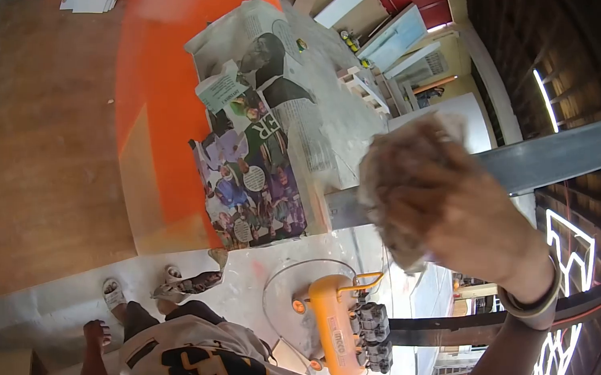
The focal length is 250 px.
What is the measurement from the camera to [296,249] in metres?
1.928

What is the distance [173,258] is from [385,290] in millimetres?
2746

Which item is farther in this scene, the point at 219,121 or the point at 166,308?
the point at 166,308

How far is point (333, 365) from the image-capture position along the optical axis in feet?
5.091

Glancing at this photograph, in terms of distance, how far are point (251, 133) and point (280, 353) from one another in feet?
5.515

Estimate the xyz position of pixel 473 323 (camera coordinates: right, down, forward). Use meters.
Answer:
(1.377, 1.025, 1.347)

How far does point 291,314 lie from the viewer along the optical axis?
170.8 centimetres

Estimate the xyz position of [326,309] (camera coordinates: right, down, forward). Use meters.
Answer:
(0.190, 0.865, 1.588)

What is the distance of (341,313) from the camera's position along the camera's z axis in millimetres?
1571

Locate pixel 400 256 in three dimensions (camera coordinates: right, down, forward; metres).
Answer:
(0.107, 0.072, 0.239)

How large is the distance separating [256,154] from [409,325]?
2.060 meters

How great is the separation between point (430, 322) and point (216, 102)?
2.122m

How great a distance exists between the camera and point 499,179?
16.0cm

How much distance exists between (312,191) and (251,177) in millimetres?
108

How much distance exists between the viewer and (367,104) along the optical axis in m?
3.907

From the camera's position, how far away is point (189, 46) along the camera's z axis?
394 mm

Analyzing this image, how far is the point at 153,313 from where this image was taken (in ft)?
3.159

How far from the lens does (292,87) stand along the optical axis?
334 mm

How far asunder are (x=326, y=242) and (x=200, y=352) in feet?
6.407
